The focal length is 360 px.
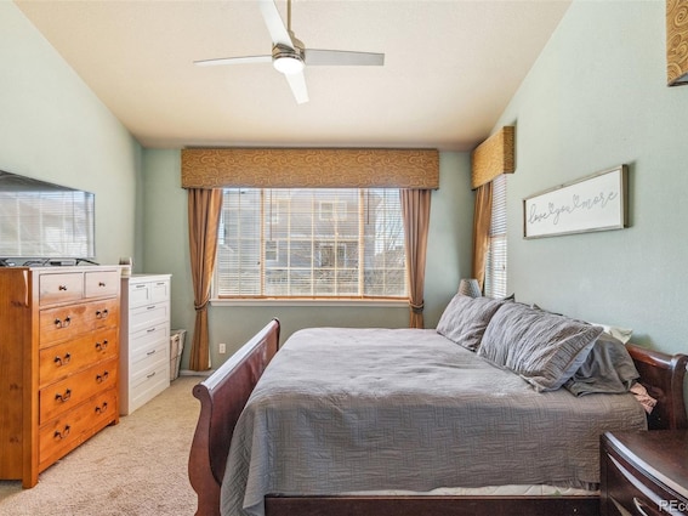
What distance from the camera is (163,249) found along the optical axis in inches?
168

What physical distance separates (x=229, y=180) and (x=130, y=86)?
1236 mm

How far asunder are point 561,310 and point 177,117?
386 centimetres

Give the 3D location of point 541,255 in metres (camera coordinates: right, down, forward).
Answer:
(1.52, -0.02, 2.78)

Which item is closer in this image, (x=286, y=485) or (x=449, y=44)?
(x=286, y=485)

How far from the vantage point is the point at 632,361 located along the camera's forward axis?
171cm

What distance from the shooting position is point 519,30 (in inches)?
104

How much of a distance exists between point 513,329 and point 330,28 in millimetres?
2417

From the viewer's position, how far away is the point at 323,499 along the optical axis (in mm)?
1481

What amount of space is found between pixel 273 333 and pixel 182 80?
2.35 m

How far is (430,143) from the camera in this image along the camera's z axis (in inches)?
162

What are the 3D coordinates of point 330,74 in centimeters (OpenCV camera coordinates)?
(-11, -157, 312)

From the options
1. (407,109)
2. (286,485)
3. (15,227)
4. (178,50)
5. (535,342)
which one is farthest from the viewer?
(407,109)

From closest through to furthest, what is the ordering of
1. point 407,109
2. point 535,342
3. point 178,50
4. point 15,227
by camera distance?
point 535,342 < point 15,227 < point 178,50 < point 407,109

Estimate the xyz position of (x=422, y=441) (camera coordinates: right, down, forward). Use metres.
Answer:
(0.33, 0.76, 1.51)

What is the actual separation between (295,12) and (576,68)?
6.31 feet

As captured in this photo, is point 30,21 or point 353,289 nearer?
point 30,21

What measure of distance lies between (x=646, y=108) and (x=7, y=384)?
12.3 feet

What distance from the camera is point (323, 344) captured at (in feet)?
8.46

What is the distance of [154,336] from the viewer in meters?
3.53

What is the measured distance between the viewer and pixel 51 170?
2.98 meters

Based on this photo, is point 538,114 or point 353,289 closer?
point 538,114

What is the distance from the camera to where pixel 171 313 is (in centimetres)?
423
